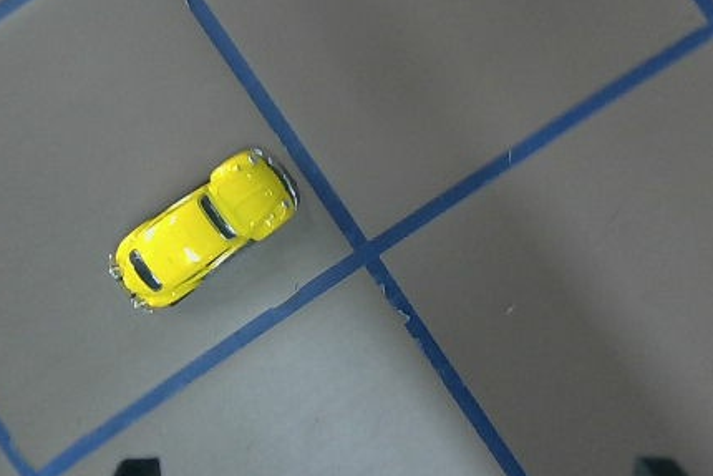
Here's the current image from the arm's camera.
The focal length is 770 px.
1. Ignore everything else; how wide is the yellow beetle car? A rough figure will do.
It's about 4 centimeters across.
2. Tell me the actual length of the yellow beetle car. A rough figure will do.
Best guess, 11 centimeters.
